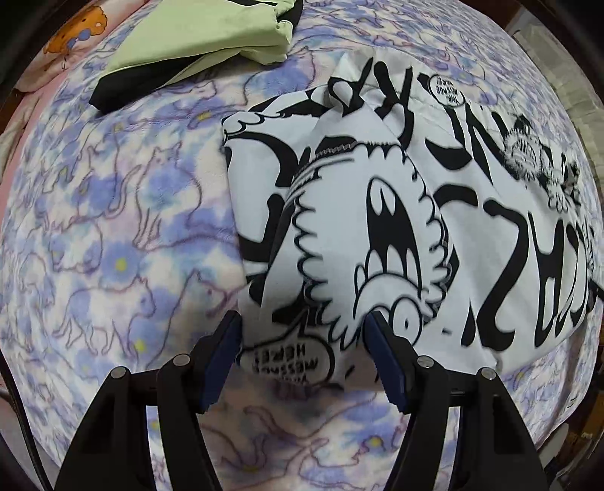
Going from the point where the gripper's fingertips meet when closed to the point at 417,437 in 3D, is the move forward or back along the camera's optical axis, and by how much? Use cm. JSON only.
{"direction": "back", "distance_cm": 8.9}

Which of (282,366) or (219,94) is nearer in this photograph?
(282,366)

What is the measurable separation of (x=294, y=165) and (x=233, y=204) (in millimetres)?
53

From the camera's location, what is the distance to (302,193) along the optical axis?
0.409ft

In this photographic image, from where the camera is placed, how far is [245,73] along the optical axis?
0.607 ft

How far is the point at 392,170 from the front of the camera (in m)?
0.129

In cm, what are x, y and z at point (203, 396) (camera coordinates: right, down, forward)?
(-3.3, 4.8, 6.2)

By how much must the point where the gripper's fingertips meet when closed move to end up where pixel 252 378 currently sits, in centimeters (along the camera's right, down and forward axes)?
(-3.6, 5.8, 2.5)

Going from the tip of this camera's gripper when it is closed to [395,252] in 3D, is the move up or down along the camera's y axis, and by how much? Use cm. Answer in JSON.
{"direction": "up", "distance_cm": 3.6}

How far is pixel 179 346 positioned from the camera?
15.2 centimetres

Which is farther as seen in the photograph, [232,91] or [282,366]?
[232,91]

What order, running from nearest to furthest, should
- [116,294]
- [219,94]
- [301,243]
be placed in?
[301,243]
[116,294]
[219,94]

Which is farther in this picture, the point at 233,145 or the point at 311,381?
the point at 233,145

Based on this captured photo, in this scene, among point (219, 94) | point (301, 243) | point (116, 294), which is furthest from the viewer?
point (219, 94)

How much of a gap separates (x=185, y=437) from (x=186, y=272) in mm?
135

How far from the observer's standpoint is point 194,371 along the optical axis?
0.069 meters

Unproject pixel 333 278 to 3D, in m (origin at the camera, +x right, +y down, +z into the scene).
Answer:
(0.016, 0.012, 0.116)

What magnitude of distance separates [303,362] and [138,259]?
0.497 ft

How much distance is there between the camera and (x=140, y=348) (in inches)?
5.78

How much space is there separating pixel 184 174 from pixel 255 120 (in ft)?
0.242

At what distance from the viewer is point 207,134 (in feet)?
0.573

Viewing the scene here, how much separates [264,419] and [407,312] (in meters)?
0.138

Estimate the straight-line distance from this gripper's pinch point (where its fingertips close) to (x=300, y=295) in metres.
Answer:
0.020

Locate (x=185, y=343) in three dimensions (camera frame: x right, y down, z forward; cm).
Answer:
(-8.7, 6.8, 15.2)

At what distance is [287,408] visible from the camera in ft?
0.506

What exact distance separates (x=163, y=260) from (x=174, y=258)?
0.035 ft

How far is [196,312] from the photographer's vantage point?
0.511ft
